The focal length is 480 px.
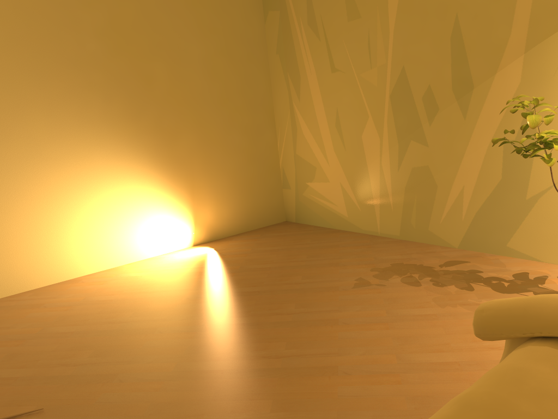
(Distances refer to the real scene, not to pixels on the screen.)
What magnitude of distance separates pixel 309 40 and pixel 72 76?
1604 millimetres

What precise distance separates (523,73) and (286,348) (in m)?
1.73

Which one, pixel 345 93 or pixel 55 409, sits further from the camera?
pixel 345 93

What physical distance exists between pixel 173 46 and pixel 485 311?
2984 millimetres

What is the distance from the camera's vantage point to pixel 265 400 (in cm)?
150

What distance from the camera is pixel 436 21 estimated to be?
2640mm

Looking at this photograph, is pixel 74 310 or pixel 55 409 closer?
pixel 55 409

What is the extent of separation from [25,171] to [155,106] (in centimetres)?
93

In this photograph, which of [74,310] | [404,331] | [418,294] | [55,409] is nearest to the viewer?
[55,409]

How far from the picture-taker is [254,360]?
176 cm

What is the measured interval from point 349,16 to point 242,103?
105cm

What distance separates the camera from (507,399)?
68 centimetres

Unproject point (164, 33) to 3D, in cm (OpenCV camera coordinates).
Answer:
(-78, -120, 331)

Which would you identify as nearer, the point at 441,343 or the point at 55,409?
the point at 55,409

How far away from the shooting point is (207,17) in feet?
11.5

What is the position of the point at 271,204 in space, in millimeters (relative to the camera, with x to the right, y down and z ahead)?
(-65, -38, 3979)

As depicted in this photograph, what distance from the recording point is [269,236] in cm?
361

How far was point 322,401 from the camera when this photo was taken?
57.7 inches

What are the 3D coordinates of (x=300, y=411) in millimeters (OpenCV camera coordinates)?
(64, 596, 1426)

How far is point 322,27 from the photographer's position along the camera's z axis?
10.9 ft

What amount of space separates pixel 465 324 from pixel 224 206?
2217 millimetres

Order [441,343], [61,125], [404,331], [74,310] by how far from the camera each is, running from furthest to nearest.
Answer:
[61,125] > [74,310] > [404,331] > [441,343]

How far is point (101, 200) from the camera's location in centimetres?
314
